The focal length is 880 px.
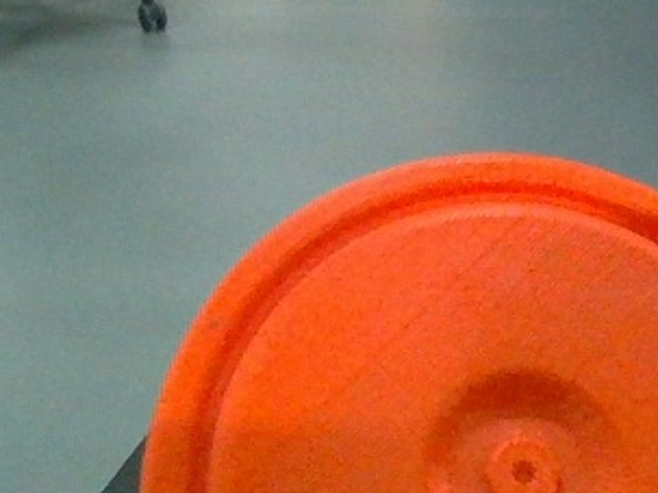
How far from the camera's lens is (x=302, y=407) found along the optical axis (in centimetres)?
6.5

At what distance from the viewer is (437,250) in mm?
64

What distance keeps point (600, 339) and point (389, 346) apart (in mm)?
15

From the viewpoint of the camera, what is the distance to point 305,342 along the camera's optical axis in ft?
0.214

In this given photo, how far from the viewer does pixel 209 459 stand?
0.065 m

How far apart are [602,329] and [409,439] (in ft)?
0.054

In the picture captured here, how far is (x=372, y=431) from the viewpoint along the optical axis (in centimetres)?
6.5

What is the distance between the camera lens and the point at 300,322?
6.5 cm

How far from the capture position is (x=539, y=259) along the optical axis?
0.064m

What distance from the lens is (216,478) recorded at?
0.065 metres

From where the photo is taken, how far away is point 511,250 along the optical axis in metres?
0.064

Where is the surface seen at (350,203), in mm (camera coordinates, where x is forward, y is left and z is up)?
(67, -2, 3)

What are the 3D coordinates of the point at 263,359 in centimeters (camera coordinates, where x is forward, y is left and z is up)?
(6.5, 0.5, -0.8)

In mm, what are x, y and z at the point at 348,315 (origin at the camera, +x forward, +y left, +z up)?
(65, -1, -5)
